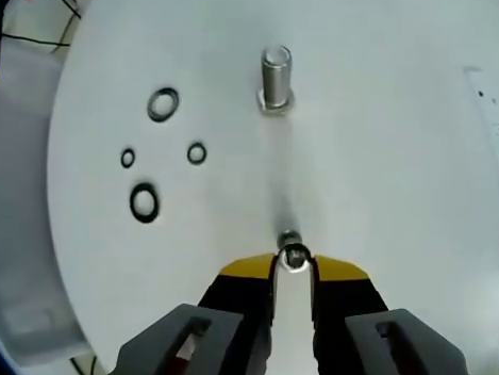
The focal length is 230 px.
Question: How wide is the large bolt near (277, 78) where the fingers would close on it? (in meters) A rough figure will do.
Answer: I'd say 0.02 m.

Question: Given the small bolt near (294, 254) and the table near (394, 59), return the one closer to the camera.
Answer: Pretty sure it's the small bolt.

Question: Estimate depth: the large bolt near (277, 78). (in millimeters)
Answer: The large bolt near (277, 78) sits about 137 mm away.

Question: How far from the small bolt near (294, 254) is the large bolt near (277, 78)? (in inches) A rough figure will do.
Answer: It's about 4 in.

